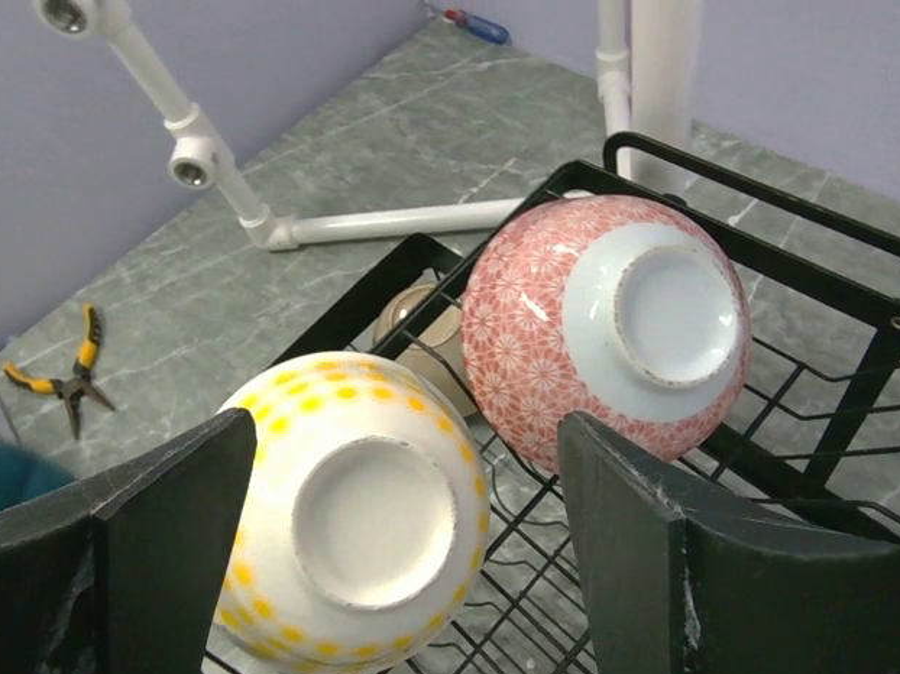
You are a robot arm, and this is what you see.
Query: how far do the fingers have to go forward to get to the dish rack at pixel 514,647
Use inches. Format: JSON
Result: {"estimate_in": 1.3}
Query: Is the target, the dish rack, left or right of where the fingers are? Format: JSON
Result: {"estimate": "right"}
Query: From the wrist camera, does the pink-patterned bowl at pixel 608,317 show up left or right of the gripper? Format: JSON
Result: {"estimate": "right"}
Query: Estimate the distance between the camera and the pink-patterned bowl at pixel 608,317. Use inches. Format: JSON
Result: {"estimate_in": 7.9}
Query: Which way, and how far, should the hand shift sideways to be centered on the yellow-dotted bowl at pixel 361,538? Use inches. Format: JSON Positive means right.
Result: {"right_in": -0.6}
